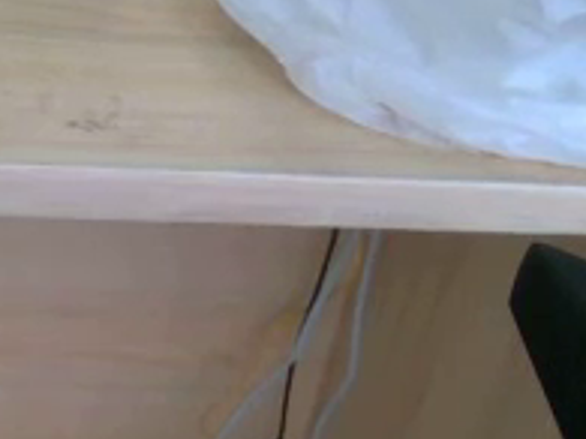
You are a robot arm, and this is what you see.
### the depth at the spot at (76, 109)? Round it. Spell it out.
thirty-four centimetres

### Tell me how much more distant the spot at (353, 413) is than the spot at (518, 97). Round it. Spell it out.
sixty-two centimetres

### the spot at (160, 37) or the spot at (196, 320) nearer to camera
the spot at (160, 37)

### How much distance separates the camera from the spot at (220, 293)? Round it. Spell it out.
ninety-five centimetres

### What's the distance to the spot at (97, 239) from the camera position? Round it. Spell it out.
eighty-nine centimetres

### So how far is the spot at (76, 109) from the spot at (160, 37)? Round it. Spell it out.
eight centimetres

